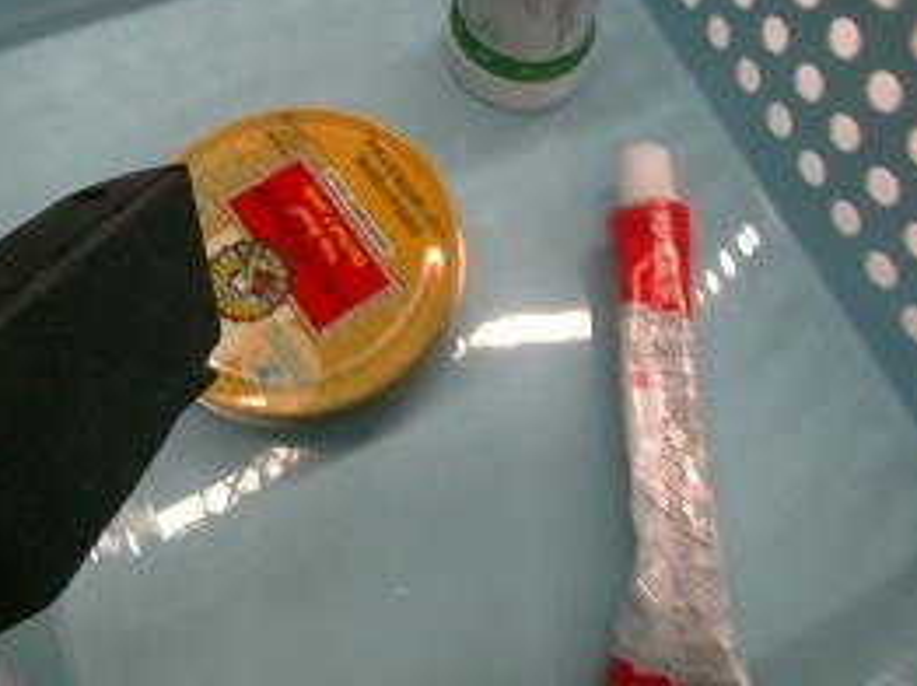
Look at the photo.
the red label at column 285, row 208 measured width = 15 mm
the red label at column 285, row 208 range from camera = 163 mm
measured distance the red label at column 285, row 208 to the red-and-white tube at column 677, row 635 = 117 mm
